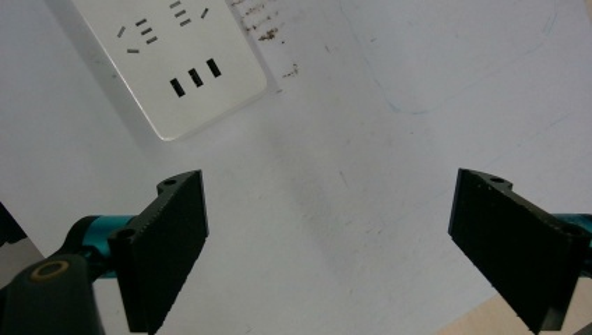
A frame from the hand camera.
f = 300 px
**Which one is deeper in the image, the point at <84, 150> or the point at <352, 286>?**
The point at <352, 286>

**i need the depth for the point at <426, 108>**
25.7 centimetres

**How far off is the point at <84, 150> from the point at <527, 57>?**
37.3 centimetres

**Which sits further from the lens, the point at <588, 112> or the point at <228, 137>?**
The point at <588, 112>

**Kindly provide the distance between the point at <588, 112> and the point at <426, 108>.**
15.9 centimetres

**Let me check the distance from the point at <365, 154> to the point at <352, 286>.**
11.6 centimetres

